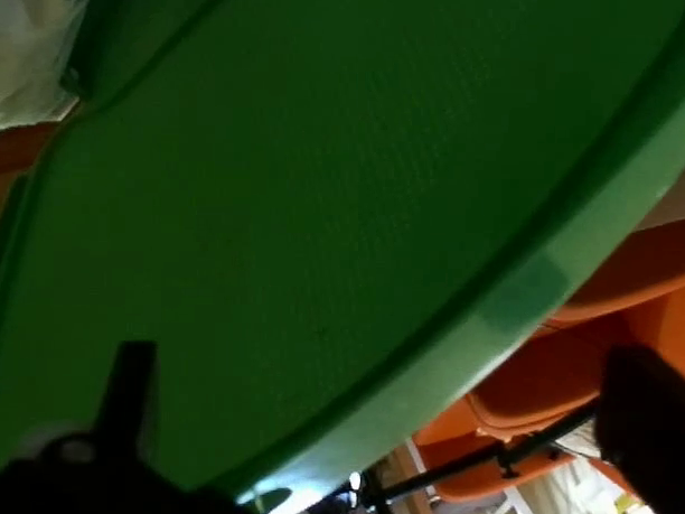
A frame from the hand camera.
Question: Can you tell me which is farther away, the surface at (538, 26) or the surface at (186, 82)?
Answer: The surface at (186, 82)

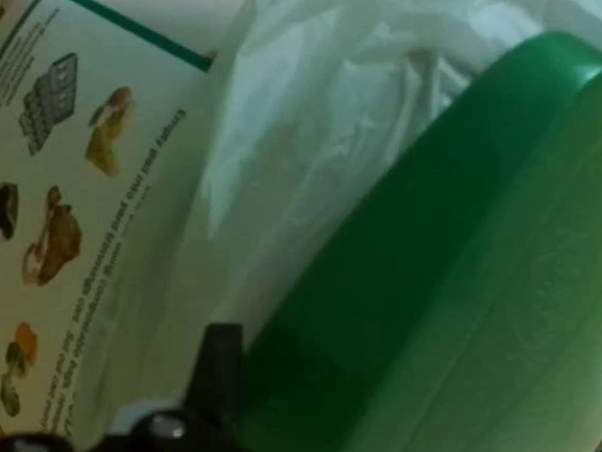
Question: Can you tell me which is farther away, the surface at (310, 332) or the surface at (164, 219)?
Answer: The surface at (164, 219)

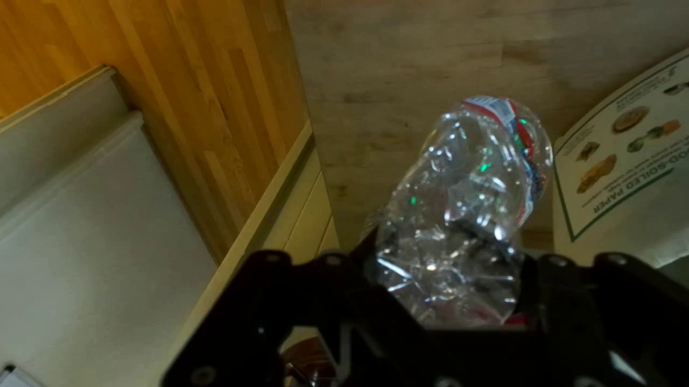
Question: Can you tell me which is farther away, the surface at (26, 334) or the surface at (325, 362)?
Answer: The surface at (26, 334)

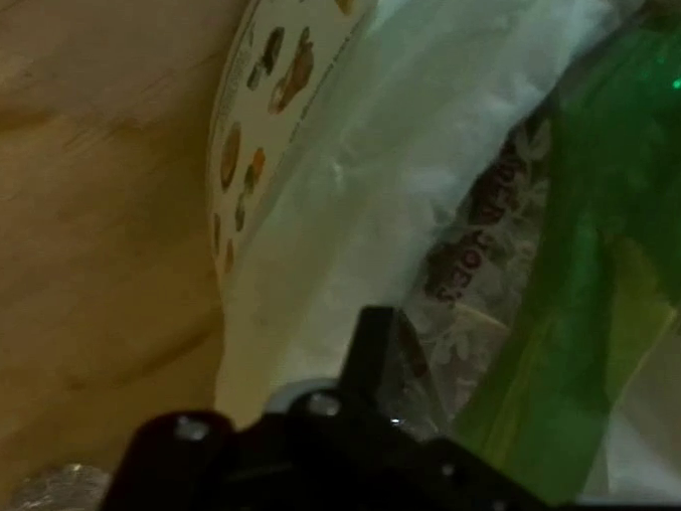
Question: Can you tell me which is farther away, the surface at (279, 114) or the surface at (433, 11)?
Answer: The surface at (279, 114)

